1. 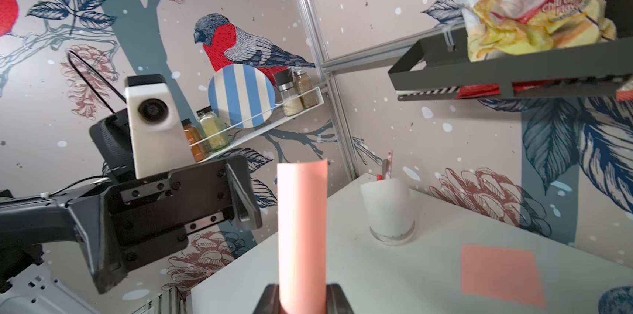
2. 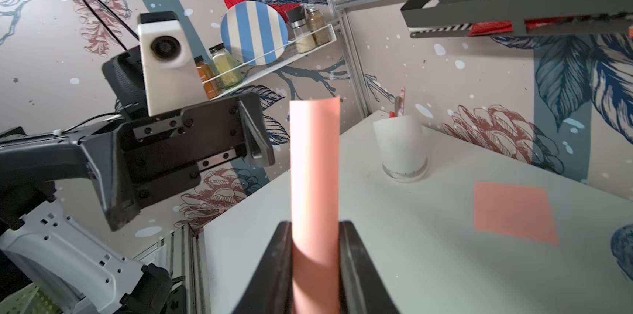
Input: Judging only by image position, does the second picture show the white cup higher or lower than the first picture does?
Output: higher
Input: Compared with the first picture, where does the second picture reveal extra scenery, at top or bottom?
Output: bottom
